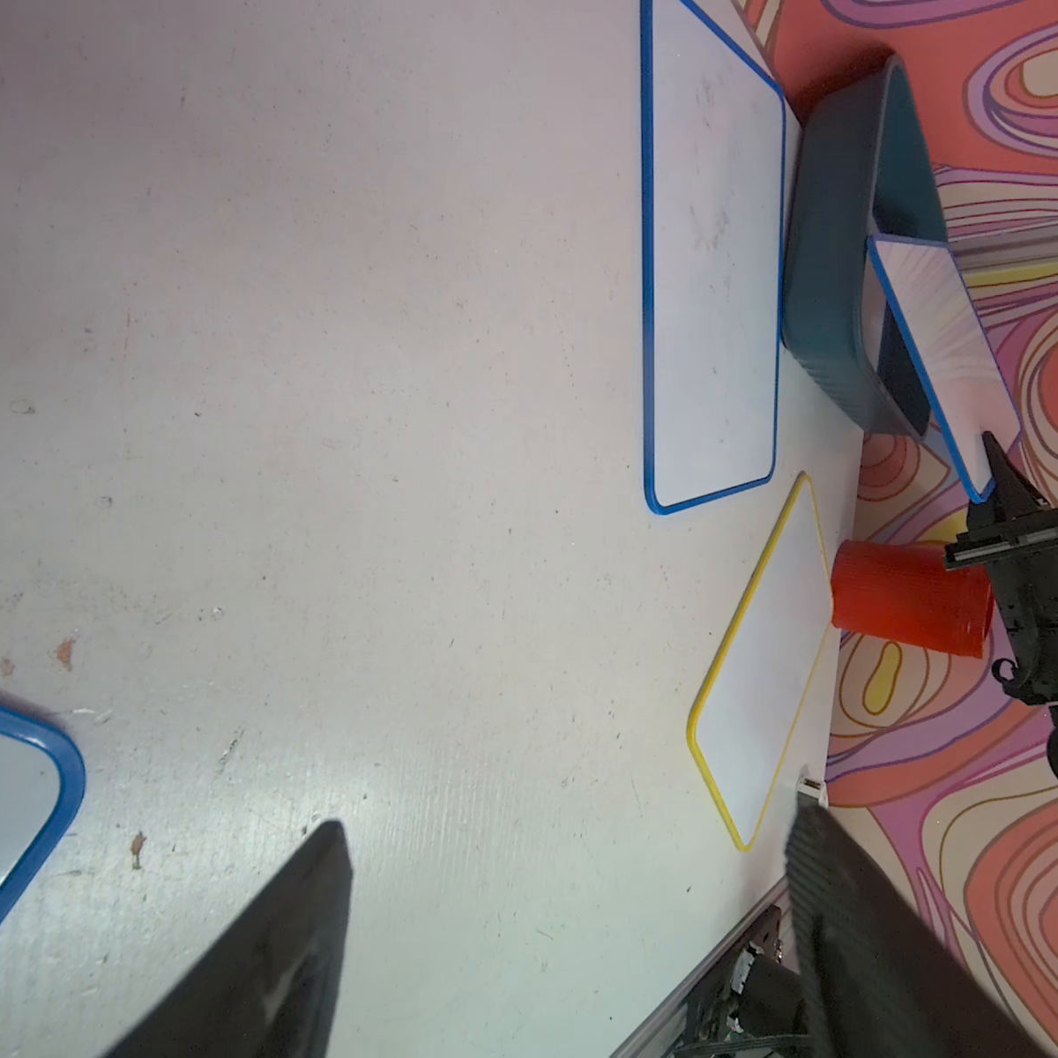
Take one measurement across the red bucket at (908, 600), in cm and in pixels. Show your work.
Real size ≈ 10.9 cm
Opposite edges: (901, 642), (923, 543)
Apparent size = √((923 - 901)² + (642 - 543)²) = 101 px
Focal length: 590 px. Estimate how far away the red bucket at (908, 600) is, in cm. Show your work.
Distance = focal length · real size / apparent size = 590 · 10.9 / 101 = 63.7 cm
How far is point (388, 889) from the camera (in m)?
0.26
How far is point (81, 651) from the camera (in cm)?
16.8
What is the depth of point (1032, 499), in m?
0.49
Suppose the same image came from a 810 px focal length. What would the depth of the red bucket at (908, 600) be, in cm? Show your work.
Distance = focal length · real size / apparent size = 810 · 10.9 / 101 = 87.4 cm
